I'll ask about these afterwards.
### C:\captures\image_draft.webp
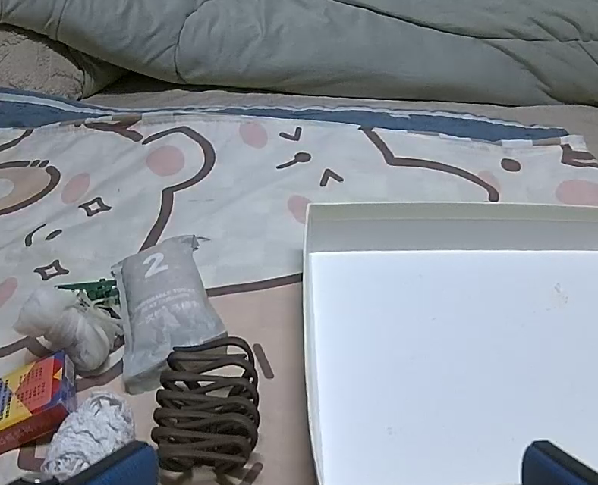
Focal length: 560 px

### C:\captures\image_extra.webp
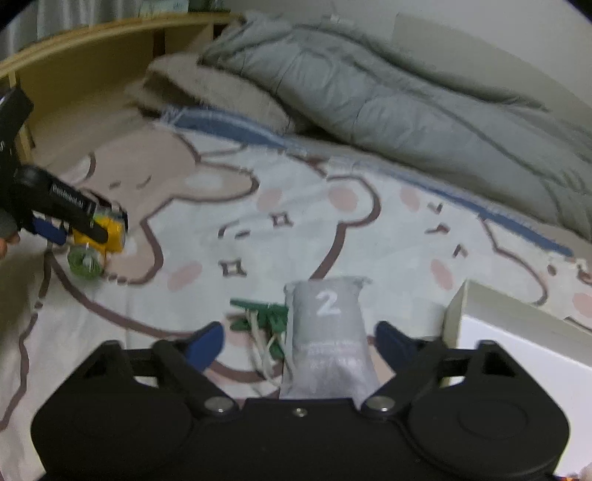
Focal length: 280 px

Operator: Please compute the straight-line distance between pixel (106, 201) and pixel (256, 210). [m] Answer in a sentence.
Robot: Pixel (106, 201) and pixel (256, 210) sit about 0.230 meters from each other.
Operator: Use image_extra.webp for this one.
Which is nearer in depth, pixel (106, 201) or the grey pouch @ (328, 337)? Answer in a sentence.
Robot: In the comparison between pixel (106, 201) and the grey pouch @ (328, 337), the closer to the camera is the grey pouch @ (328, 337).
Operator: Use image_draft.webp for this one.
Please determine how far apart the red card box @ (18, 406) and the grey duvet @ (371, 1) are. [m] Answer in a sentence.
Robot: As the crow flies, the red card box @ (18, 406) to the grey duvet @ (371, 1) is 0.736 meters.
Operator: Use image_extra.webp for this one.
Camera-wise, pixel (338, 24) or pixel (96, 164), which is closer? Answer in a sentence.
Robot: In the depth comparison of pixel (338, 24) and pixel (96, 164), the closer one is pixel (96, 164).
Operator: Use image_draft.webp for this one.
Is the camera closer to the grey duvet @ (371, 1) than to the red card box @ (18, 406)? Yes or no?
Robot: No.
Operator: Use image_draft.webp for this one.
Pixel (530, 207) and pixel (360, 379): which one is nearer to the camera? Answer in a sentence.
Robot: In the depth comparison of pixel (530, 207) and pixel (360, 379), the closer one is pixel (360, 379).
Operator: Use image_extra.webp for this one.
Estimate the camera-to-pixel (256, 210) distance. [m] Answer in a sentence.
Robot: In camera coordinates, pixel (256, 210) has a depth of 0.373 meters.
